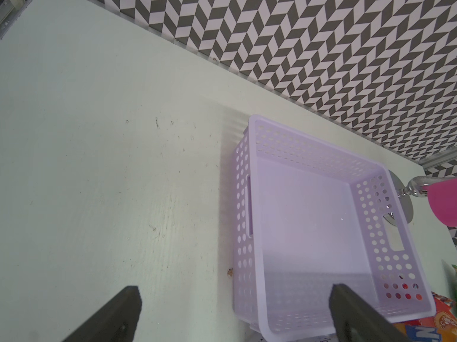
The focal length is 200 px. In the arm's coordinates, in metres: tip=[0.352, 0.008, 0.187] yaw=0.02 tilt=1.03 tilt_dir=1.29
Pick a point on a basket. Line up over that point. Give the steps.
Basket: pixel (244, 220)
Going straight down, the gripper lands at: (159, 288)
Offset right in the image ≈ 0.091 m
Offset up in the image ≈ 0.074 m
Image right, in the arm's axes = (cos(yaw), sin(yaw)) = (cos(0.02), sin(0.02)) = (1.000, 0.020)
Image up, in the arm's axes = (-sin(yaw), cos(yaw)) = (-0.020, 1.000)
Move = offset right × image right + offset up × image up = 0.091 × (1.000, 0.020) + 0.074 × (-0.020, 1.000) = (0.090, 0.076) m
Goal = tip + move = (0.352, 0.008) + (0.090, 0.076) = (0.442, 0.084) m
Length of the move = √(0.090² + 0.076²) = 0.118 m
Lined up to begin with (within 0.02 m)? 0.118 ≥ 0.02, so no
